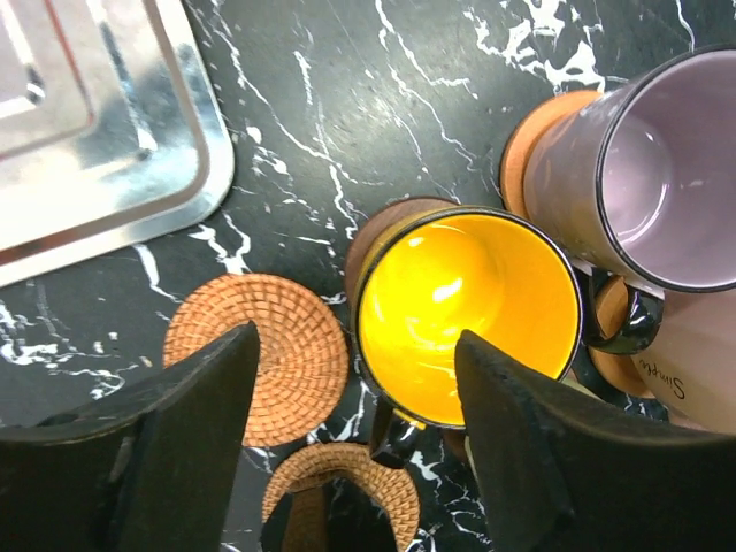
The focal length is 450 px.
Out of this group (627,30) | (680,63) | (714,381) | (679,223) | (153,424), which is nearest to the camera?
(153,424)

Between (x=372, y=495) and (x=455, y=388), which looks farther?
(x=372, y=495)

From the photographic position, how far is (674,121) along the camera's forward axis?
0.209m

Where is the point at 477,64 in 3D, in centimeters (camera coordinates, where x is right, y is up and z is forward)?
(6.4, 11.5, 24.2)

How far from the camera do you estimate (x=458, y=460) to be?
28.6 cm

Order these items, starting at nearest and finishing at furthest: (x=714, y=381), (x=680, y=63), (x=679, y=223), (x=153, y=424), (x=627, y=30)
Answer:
1. (x=153, y=424)
2. (x=680, y=63)
3. (x=714, y=381)
4. (x=679, y=223)
5. (x=627, y=30)

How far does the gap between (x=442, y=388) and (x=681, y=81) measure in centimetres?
15.7

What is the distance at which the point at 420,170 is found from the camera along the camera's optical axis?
251mm

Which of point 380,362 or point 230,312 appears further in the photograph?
point 230,312

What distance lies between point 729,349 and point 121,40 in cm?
32.1

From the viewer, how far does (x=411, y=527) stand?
28.7 centimetres

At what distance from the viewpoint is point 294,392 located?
267 millimetres

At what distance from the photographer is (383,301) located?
247 mm

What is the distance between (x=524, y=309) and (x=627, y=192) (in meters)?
0.093

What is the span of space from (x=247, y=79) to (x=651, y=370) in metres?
0.262

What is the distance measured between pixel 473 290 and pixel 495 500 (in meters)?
0.157

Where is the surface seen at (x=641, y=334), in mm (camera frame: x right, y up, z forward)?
(116, -23, 185)

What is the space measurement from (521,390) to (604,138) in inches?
4.60

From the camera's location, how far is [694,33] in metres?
0.243

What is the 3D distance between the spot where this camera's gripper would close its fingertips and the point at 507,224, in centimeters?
7.3

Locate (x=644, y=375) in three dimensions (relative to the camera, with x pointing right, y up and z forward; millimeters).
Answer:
(154, -52, 241)

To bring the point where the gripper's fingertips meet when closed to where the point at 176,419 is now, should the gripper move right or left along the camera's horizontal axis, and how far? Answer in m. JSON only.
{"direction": "left", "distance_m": 0.032}

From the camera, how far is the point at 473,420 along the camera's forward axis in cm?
12.0

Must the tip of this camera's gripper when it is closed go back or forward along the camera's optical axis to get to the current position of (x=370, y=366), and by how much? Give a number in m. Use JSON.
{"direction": "forward", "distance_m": 0.026}

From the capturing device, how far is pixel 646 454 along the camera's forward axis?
0.048 m

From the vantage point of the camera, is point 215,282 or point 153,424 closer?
point 153,424

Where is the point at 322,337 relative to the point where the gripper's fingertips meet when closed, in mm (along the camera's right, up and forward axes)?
(-20, -15, 113)
